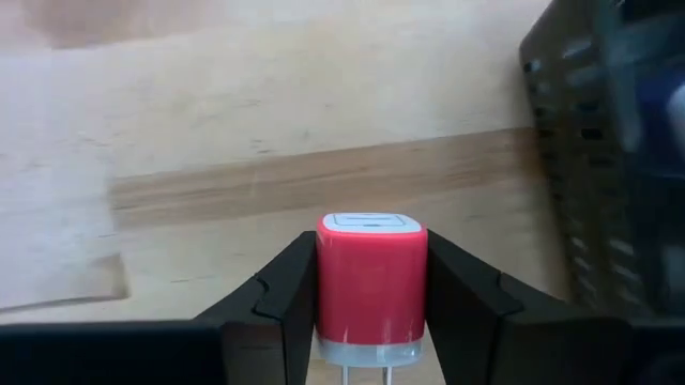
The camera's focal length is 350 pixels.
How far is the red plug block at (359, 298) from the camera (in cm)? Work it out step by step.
Actual size ~ 2.7 cm
Edge pixels: (318, 298), (425, 298)
Size in the image = 425 - 318 = 107 px
Depth = focal length * actual size / size in the image = 350 * 2.7 / 107 = 8.8 cm
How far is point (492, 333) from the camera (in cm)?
6.1
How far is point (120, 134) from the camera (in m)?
0.121
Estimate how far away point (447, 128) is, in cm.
11.9
